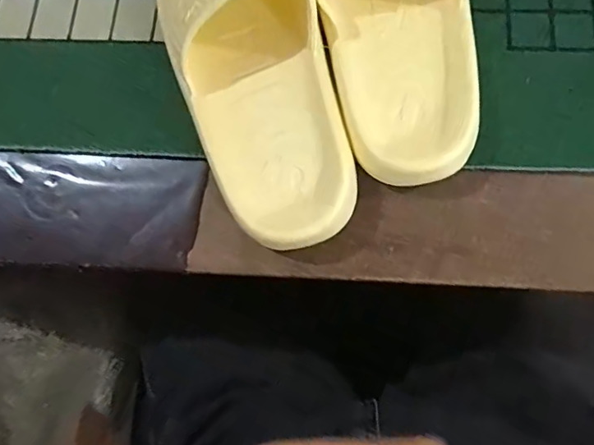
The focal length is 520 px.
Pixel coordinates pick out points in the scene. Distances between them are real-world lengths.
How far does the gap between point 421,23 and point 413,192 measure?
11.3 centimetres

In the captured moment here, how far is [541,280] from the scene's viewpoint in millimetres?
307

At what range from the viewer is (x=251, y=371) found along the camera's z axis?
450 mm

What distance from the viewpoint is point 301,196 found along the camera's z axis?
31.6 centimetres

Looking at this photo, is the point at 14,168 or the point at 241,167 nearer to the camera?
the point at 241,167

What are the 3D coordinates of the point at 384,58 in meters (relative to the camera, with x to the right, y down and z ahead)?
(0.057, -0.107, 0.324)

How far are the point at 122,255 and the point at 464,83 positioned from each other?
0.244 m

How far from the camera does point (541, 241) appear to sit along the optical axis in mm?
310

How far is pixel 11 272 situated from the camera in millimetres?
516

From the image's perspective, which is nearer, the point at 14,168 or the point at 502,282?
the point at 502,282

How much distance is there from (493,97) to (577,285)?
12.6 centimetres

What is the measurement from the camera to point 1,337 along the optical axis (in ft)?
1.600

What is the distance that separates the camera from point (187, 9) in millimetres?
312

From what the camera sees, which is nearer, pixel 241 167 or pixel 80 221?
pixel 241 167

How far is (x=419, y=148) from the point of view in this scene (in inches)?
12.03

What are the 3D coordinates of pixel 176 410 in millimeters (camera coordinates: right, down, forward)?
(-100, 156, 467)

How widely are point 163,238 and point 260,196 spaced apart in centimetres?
7.1

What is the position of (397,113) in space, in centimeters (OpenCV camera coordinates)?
(6.3, -6.8, 31.3)

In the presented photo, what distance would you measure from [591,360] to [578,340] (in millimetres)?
19

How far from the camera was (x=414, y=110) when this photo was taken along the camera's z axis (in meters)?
0.312

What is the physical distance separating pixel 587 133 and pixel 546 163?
32mm
